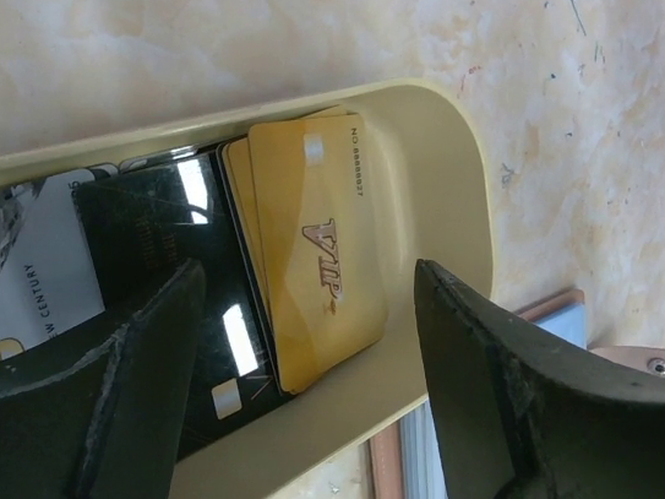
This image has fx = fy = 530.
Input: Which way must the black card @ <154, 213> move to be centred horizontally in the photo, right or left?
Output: right
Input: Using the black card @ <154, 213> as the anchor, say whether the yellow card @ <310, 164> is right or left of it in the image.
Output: right
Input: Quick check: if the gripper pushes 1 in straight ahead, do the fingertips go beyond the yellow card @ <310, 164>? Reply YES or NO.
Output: NO
